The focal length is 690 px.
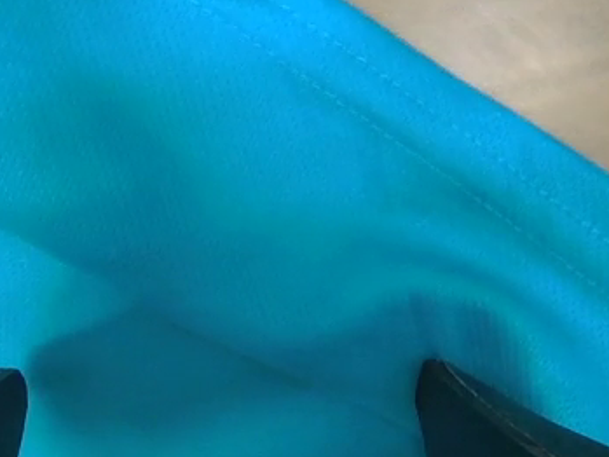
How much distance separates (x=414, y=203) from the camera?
0.141 metres

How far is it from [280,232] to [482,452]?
5.7 centimetres

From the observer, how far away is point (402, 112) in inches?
5.52

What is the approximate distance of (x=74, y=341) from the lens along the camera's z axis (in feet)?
0.485

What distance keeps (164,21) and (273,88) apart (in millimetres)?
24

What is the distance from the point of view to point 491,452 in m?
0.108

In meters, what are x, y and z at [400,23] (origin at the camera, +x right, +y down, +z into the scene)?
(0.018, -0.040, 0.140)

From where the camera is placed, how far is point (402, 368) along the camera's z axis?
5.88 inches

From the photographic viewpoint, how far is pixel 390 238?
142 millimetres

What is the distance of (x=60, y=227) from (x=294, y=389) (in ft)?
0.201

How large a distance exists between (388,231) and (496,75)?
3.7cm

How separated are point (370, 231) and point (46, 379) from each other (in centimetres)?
7.9

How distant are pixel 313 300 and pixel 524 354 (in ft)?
0.154

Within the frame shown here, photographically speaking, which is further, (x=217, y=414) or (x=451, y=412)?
(x=217, y=414)

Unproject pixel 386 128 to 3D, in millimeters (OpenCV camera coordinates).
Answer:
(16, -19, 140)

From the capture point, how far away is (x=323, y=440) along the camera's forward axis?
0.153 m

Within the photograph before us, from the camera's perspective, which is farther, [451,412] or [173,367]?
[173,367]

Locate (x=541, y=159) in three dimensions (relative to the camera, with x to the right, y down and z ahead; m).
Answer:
(0.047, -0.013, 0.143)

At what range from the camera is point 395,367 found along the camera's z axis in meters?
0.149

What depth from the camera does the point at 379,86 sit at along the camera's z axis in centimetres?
14.0
